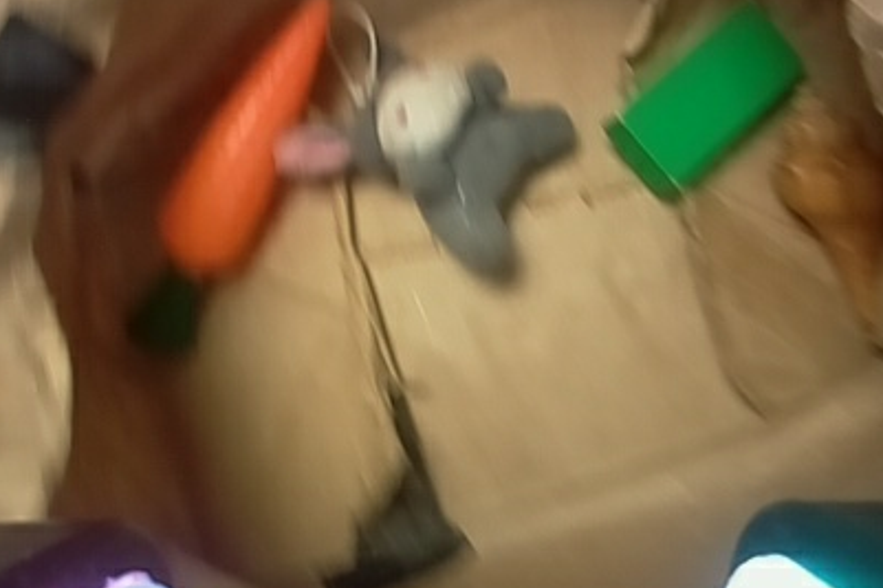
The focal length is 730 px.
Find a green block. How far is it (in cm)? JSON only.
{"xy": [738, 73], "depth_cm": 22.2}
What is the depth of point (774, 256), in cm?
22.9
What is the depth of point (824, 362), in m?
0.222
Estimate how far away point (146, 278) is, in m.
0.251
